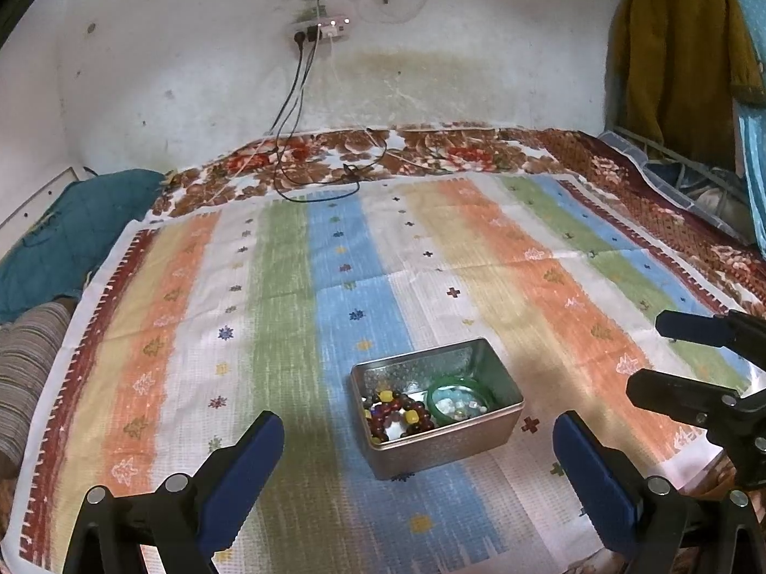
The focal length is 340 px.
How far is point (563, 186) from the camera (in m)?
0.875
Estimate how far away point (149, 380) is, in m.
0.335
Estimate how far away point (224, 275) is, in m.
0.504
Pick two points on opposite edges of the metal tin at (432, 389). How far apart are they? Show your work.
Actual size: about 11.3 cm
Endpoints: (423, 350), (451, 462)
Apparent size = sqrt((451 - 423)^2 + (462 - 350)^2) = 115 px
